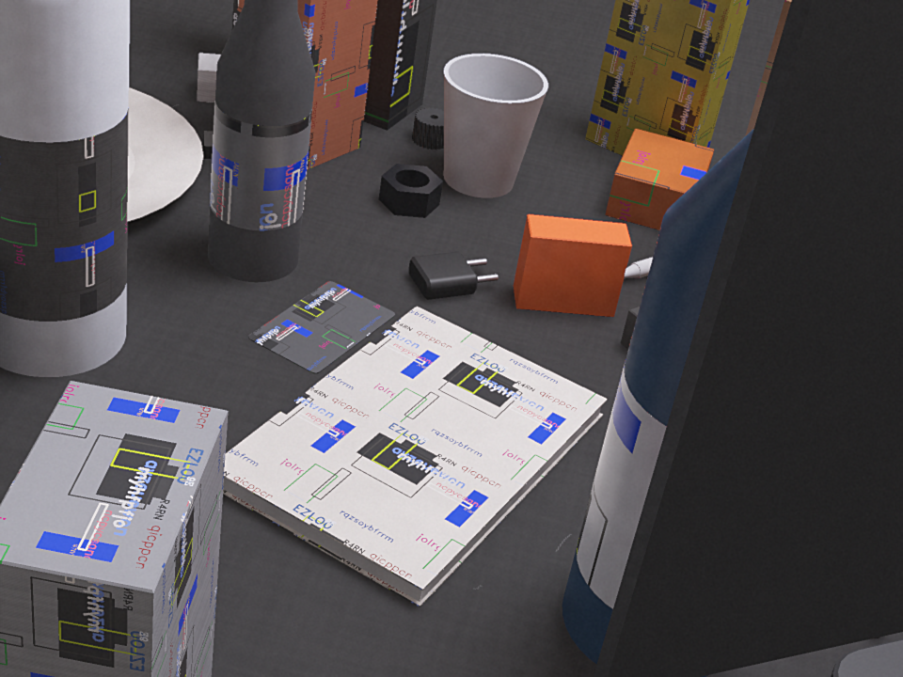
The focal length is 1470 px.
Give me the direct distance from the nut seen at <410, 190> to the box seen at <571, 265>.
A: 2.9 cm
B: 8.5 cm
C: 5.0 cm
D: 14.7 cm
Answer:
D: 14.7 cm
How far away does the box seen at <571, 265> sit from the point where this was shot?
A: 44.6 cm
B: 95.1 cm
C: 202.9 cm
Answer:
B: 95.1 cm
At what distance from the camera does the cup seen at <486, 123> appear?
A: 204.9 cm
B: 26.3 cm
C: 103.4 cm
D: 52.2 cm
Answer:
C: 103.4 cm
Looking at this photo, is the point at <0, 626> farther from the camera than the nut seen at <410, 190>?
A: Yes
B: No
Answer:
B: No
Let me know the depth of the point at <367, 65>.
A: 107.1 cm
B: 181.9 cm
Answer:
A: 107.1 cm
